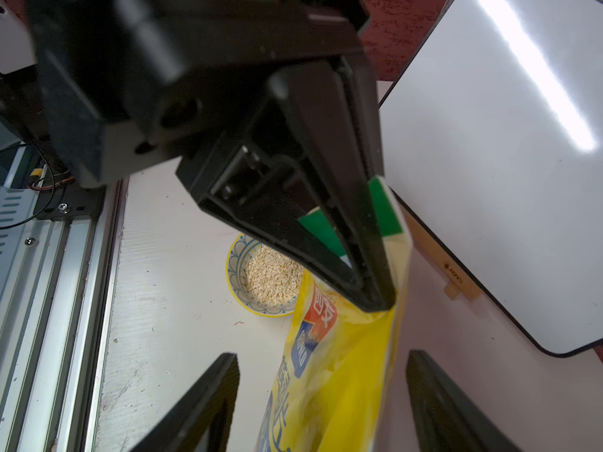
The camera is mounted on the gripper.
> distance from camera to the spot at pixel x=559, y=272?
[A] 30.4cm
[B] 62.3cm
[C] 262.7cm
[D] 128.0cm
A
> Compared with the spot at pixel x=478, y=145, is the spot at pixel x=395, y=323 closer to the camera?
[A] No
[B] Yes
B
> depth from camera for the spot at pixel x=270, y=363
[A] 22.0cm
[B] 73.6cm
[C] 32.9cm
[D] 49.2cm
C
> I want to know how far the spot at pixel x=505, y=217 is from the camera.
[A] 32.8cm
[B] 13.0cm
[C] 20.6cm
A
